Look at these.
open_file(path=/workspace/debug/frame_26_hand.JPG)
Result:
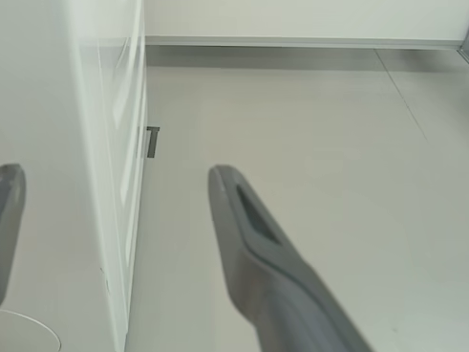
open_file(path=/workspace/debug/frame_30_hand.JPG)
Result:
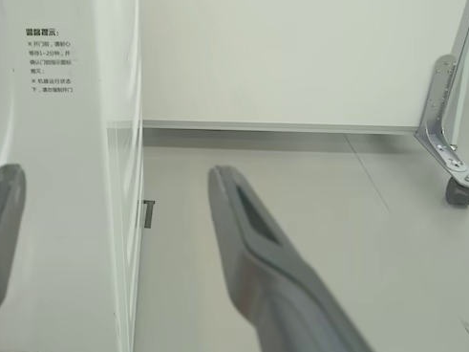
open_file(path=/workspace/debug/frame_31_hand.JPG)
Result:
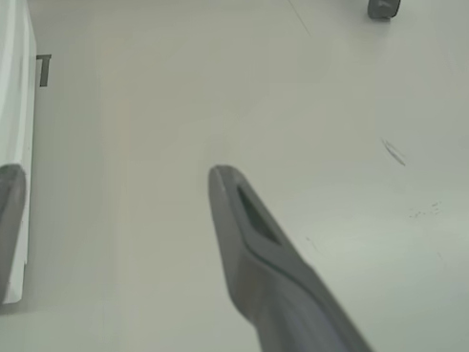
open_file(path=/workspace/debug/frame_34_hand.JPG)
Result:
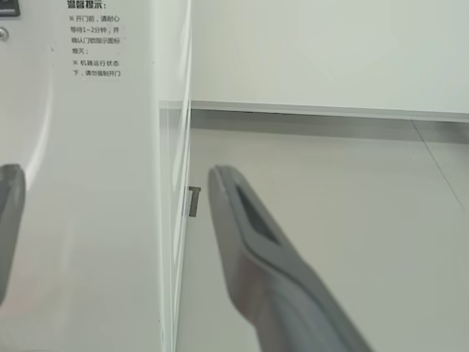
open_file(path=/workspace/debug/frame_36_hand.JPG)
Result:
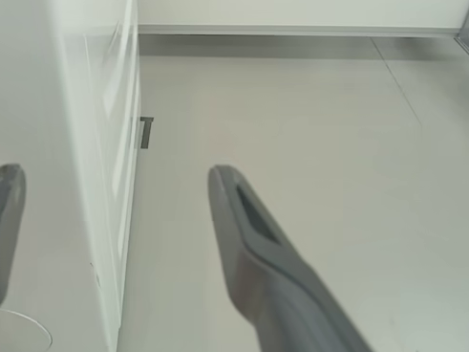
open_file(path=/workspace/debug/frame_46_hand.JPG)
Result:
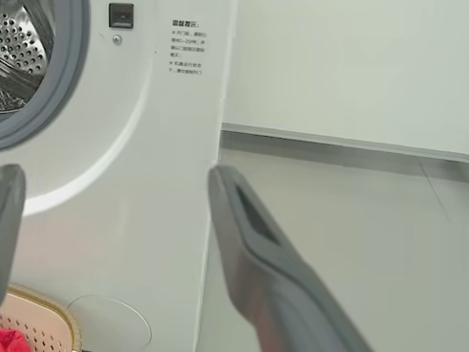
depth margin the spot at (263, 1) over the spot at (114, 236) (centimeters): 49.5
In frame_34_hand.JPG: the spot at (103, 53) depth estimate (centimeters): 26.0
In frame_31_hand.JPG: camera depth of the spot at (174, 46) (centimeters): 78.0
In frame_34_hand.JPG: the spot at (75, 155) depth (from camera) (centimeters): 29.7
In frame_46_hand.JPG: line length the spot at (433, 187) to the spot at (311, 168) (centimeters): 24.9
